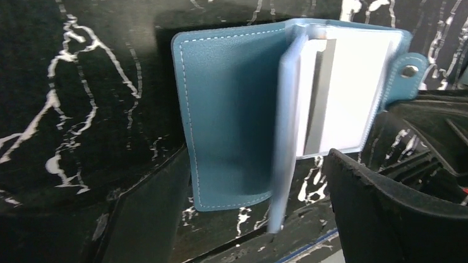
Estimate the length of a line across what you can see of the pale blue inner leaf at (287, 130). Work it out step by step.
True size ≈ 1.2 cm
Endpoints: (274, 129), (297, 132)
Size in pixels = √((297 − 274)² + (132 − 129)²) = 23 px
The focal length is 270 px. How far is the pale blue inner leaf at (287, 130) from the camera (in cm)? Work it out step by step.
Distance = focal length × true size / size in pixels = 270 × 1.2 / 23 = 14.1 cm
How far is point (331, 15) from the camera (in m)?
0.168
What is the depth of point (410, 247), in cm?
6.4
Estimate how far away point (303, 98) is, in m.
0.167
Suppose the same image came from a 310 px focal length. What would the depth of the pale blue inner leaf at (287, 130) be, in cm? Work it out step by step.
Distance = focal length × true size / size in pixels = 310 × 1.2 / 23 = 16.2 cm
